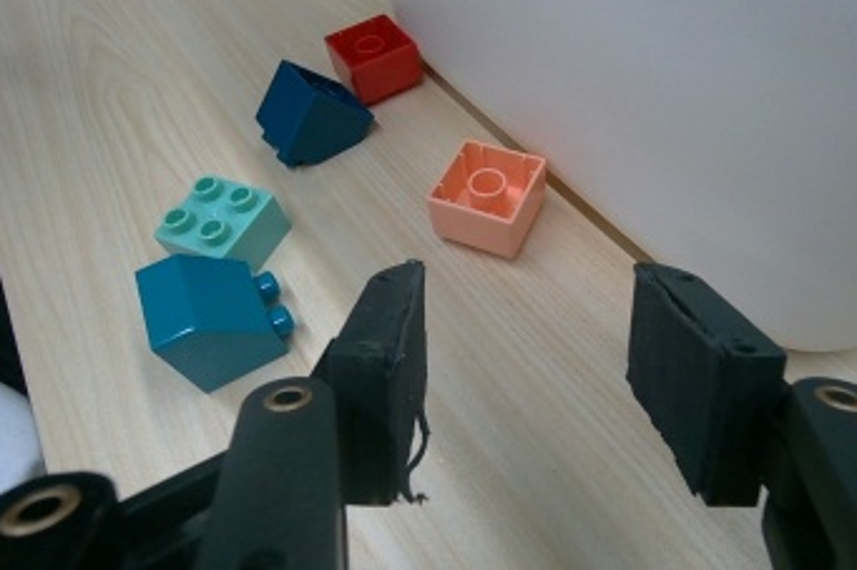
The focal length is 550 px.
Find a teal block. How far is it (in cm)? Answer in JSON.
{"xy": [229, 224], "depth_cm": 19.1}
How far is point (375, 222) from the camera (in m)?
0.21
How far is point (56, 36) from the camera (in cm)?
30.9
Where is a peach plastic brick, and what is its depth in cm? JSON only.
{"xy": [488, 194], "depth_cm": 18.4}
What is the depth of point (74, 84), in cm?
28.1
